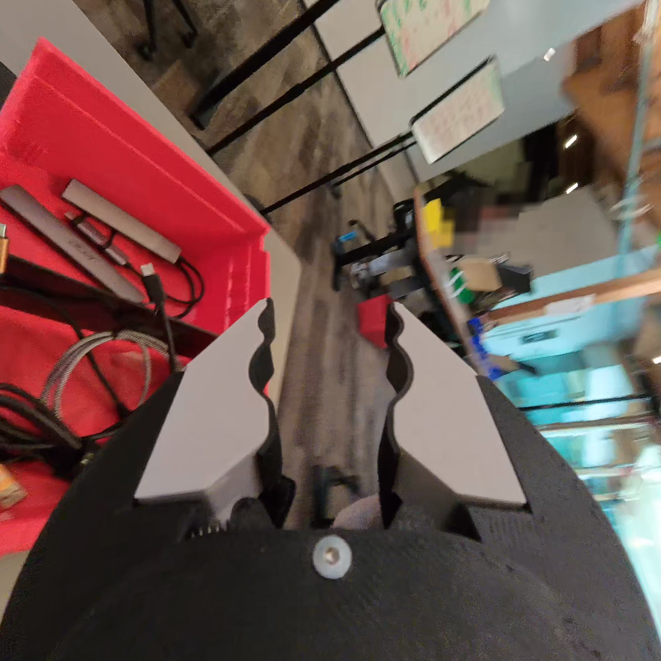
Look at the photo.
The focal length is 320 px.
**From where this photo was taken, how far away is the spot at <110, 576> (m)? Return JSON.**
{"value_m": 0.050}

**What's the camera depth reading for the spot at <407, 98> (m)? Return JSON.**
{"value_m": 3.864}

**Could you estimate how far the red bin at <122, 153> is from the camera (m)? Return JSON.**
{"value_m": 0.273}

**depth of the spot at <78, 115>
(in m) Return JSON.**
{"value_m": 0.244}

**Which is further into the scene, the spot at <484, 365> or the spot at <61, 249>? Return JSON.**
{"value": "spot at <484, 365>"}

